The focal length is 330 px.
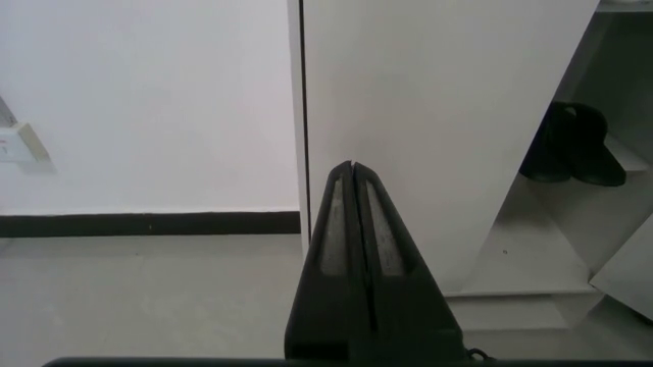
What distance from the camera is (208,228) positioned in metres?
0.763

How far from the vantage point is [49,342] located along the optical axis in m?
0.597

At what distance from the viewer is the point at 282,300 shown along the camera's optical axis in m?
0.658

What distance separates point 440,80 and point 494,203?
18.1cm

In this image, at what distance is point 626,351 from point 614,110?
1.399 feet

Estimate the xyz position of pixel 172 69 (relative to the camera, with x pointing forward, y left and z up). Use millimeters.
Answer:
(545, 248, 194)

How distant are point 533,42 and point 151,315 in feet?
2.348

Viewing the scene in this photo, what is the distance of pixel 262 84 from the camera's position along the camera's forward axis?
22.10 inches

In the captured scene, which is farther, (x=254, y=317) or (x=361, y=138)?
(x=254, y=317)

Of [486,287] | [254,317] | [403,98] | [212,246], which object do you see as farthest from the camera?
[212,246]

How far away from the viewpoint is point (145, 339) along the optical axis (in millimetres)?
599

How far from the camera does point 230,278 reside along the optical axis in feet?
2.273

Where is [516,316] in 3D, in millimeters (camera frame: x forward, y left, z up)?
(613, -354, -236)

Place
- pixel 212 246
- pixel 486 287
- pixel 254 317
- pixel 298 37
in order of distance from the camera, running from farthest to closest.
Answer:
1. pixel 212 246
2. pixel 254 317
3. pixel 486 287
4. pixel 298 37

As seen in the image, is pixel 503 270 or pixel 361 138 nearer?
pixel 361 138

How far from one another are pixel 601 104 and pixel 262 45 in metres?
0.546

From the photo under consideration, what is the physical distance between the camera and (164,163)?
0.660m

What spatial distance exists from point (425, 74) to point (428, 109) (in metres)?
0.034

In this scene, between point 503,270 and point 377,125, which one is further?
point 503,270

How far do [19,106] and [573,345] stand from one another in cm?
106.5

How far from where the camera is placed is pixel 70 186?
0.690 metres

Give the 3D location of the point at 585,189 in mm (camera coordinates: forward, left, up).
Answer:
(556, -436, -1)

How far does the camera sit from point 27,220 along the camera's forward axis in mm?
742
